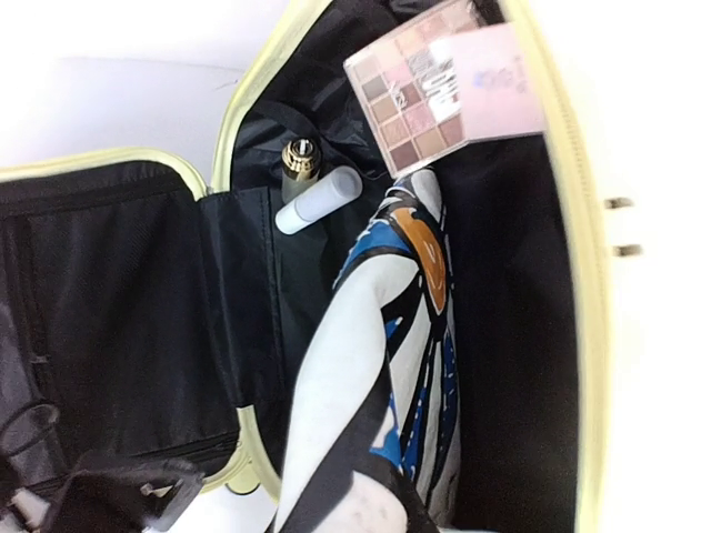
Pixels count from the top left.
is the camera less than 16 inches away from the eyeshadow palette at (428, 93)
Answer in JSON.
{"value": true}

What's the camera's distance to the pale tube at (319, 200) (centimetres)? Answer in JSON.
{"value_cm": 34.3}

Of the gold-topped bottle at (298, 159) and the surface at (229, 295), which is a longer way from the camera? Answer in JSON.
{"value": "surface at (229, 295)"}

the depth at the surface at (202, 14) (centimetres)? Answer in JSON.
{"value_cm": 43.6}

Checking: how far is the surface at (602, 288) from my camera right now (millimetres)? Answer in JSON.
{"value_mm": 97}

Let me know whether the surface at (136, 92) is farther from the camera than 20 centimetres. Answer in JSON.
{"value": true}

